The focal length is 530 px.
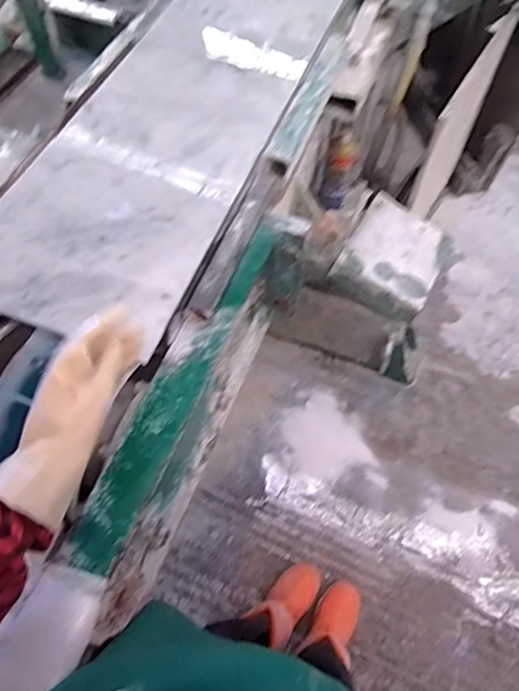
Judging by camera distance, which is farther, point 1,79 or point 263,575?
point 1,79

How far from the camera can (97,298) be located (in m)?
0.663

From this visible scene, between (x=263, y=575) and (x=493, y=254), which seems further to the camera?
(x=493, y=254)

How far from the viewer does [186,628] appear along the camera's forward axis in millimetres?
690

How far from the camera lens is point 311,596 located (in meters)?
1.128

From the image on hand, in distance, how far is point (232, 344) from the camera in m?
0.854

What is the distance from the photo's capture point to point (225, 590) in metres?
1.182

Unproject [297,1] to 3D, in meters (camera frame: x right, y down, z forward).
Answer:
(0.078, -0.695, 1.070)

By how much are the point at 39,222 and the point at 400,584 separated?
1053mm

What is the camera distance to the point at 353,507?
4.225 ft

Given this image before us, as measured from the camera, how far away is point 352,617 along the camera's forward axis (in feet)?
3.662

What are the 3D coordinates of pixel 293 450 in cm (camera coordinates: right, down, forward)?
(8.7, 26.8, 135.8)

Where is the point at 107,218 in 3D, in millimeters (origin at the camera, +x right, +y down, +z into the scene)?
(-211, -176, 732)

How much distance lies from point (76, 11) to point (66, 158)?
0.778 m

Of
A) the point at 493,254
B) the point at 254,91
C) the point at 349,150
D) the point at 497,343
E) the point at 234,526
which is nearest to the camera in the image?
the point at 254,91

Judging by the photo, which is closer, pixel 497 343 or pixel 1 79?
pixel 497 343

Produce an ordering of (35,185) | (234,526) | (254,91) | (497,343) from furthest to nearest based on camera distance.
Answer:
(497,343) > (234,526) > (254,91) > (35,185)

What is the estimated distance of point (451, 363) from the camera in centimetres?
149.4

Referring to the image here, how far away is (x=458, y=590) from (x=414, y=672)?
0.646ft

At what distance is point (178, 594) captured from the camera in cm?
117.8

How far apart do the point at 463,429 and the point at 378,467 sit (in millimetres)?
257

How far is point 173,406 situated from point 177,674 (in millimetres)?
283

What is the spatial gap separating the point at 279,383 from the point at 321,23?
33.19 inches
